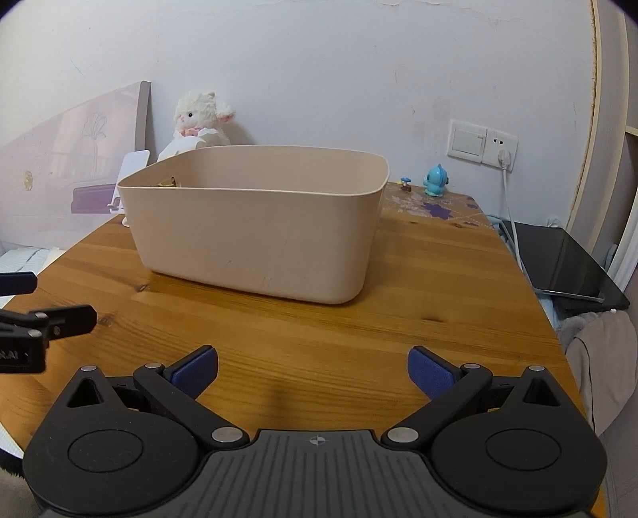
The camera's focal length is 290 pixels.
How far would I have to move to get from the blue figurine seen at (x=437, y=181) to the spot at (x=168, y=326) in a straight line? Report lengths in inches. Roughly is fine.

22 in

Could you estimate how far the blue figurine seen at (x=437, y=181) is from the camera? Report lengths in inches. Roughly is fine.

23 in

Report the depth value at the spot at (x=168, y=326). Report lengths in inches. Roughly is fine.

10 in

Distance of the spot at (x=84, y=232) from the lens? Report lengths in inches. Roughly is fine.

32 in

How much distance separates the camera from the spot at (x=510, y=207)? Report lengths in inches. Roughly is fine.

24 in

